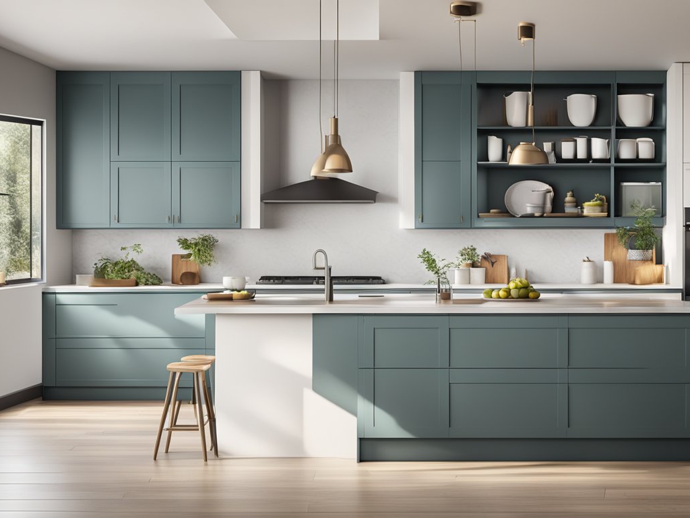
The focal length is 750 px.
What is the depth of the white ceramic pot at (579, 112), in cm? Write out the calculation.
Edge pixels: (581, 93), (581, 127)
Real size ≈ 27.8 cm
Size in the image = 127 - 93 = 34 px
Depth = focal length × real size / size in the image = 750 × 27.8 / 34 = 613.2 cm
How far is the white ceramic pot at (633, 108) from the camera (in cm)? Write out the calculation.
Edge pixels: (617, 109), (653, 109)
Real size ≈ 29.5 cm
Size in the image = 653 - 617 = 36 px
Depth = focal length × real size / size in the image = 750 × 29.5 / 36 = 614.6 cm
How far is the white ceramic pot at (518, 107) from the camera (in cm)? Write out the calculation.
Edge pixels: (516, 91), (516, 127)
Real size ≈ 30.0 cm
Size in the image = 127 - 91 = 36 px
Depth = focal length × real size / size in the image = 750 × 30.0 / 36 = 625.0 cm
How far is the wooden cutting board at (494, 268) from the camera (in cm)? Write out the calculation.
Edge pixels: (494, 254), (494, 283)
Real size ≈ 26.1 cm
Size in the image = 283 - 254 = 29 px
Depth = focal length × real size / size in the image = 750 × 26.1 / 29 = 675.0 cm
